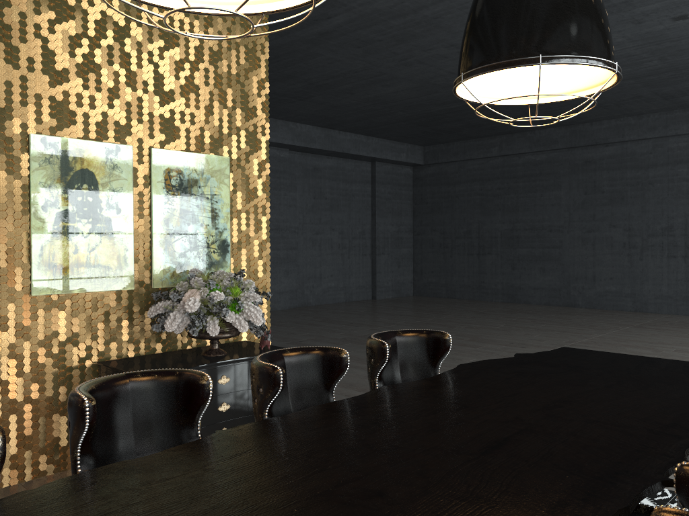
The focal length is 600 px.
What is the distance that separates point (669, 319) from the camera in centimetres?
1201

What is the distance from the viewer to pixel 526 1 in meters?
2.06

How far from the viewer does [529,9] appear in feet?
6.74

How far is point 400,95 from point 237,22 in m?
6.43

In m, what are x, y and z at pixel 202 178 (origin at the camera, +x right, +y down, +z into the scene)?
(-1.16, -0.60, 4.86)

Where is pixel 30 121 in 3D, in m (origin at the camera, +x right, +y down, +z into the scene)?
(-2.08, -0.86, 3.96)

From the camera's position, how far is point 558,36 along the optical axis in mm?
2023

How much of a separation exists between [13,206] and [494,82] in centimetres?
313

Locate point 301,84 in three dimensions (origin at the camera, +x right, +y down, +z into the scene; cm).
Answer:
(-76, -292, 1040)

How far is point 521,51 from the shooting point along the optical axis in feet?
6.71

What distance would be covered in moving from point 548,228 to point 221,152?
37.4 ft

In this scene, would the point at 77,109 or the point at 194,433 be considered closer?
the point at 194,433

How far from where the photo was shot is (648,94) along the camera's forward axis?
11181 mm

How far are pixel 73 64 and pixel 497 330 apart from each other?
842cm

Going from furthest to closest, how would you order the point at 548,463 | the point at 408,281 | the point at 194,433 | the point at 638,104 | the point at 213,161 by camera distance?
the point at 408,281, the point at 638,104, the point at 213,161, the point at 194,433, the point at 548,463

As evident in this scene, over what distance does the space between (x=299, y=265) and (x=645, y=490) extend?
13.3m

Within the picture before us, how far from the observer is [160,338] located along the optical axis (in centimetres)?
463

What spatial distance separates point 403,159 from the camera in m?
16.4

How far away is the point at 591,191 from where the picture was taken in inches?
549

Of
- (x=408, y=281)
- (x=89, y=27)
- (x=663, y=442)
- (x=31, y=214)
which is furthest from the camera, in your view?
(x=408, y=281)

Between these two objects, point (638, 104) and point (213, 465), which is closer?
point (213, 465)

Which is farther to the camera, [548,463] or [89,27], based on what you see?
[89,27]

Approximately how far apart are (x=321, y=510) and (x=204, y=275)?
10.7 feet
